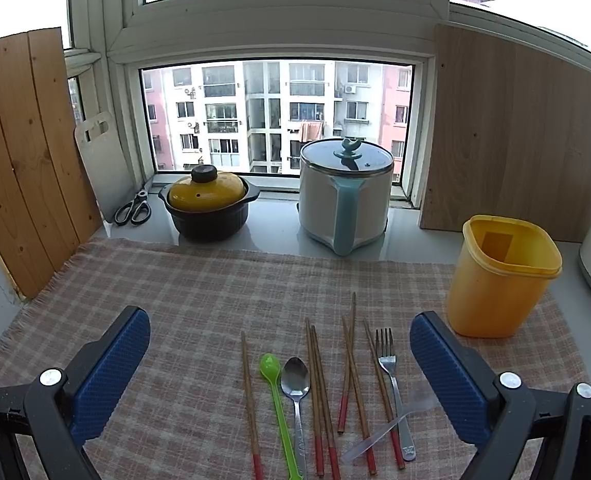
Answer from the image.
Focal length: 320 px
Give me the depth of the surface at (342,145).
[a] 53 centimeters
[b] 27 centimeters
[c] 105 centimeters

[a] 53 centimeters

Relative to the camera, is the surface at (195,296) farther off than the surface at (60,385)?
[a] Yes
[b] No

[a] Yes

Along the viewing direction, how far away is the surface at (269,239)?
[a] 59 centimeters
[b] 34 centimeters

[a] 59 centimeters

